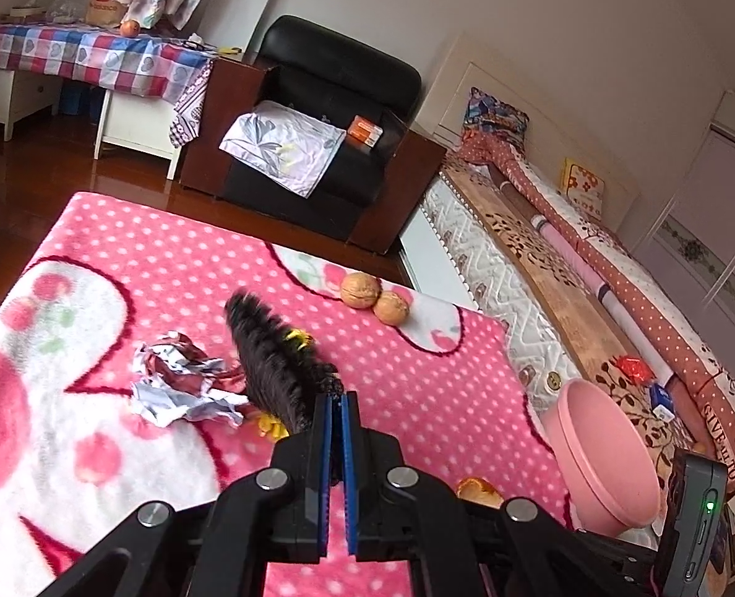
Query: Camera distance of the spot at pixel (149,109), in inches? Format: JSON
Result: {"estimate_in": 45}
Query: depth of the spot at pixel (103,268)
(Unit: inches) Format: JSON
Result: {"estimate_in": 10}
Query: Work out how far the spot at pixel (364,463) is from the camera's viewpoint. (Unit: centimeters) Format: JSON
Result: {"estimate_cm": 8}
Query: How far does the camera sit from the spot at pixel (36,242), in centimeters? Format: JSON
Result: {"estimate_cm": 78}
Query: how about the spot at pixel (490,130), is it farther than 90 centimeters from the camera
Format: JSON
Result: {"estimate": true}
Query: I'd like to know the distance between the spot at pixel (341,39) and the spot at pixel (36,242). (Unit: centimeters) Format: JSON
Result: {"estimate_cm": 158}
